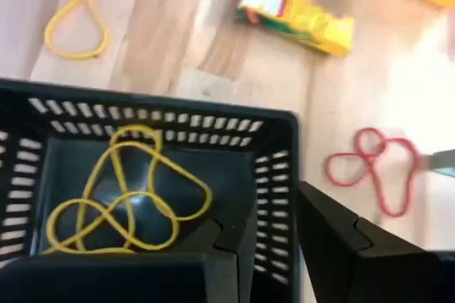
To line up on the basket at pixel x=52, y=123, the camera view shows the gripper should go up.
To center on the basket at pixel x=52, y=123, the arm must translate left.
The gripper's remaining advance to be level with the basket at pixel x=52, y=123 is 5 centimetres.
